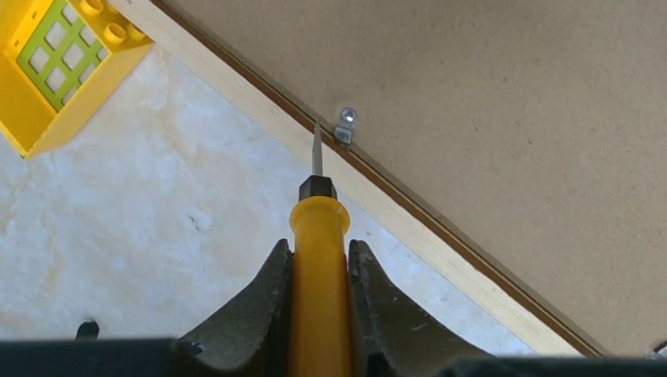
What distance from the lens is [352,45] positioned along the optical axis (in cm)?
21.9

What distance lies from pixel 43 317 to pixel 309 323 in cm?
36.6

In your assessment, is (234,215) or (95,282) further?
(95,282)

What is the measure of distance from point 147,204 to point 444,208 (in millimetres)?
179

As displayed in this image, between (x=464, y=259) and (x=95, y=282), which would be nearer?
(x=464, y=259)

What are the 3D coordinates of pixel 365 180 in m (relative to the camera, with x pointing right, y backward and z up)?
(0.015, -0.242, 0.004)

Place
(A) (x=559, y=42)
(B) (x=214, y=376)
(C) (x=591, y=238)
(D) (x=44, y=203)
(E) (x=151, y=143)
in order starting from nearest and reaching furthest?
(B) (x=214, y=376)
(A) (x=559, y=42)
(C) (x=591, y=238)
(E) (x=151, y=143)
(D) (x=44, y=203)

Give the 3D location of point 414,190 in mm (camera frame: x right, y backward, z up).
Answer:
(38, -236, -1)

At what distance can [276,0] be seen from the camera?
0.733 feet

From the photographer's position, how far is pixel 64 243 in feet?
1.133

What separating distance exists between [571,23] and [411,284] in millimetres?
144

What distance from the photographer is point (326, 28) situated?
22.0 centimetres

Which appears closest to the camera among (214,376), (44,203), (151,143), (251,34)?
(214,376)

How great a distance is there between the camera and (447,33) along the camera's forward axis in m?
0.200

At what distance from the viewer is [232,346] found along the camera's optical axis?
0.078m

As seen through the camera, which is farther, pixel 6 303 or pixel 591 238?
pixel 6 303

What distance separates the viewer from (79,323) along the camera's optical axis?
37.7 centimetres

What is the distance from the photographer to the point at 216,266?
0.305m

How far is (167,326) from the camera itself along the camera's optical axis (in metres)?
0.344

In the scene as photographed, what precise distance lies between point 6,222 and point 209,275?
0.171 metres

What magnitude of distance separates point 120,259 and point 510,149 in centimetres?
25.7

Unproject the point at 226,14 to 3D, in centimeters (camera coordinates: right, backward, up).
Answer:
(-5.0, -23.5, 8.2)

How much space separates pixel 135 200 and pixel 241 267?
78mm
